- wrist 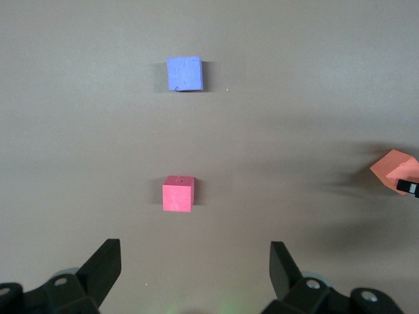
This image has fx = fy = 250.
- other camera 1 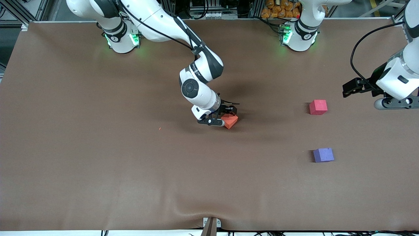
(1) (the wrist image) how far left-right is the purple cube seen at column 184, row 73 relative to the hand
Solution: left by 1.6 in
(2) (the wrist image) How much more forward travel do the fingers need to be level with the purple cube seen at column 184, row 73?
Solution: roughly 12.7 in
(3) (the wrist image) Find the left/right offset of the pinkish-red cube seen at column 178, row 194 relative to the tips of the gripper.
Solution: left by 2.3 in
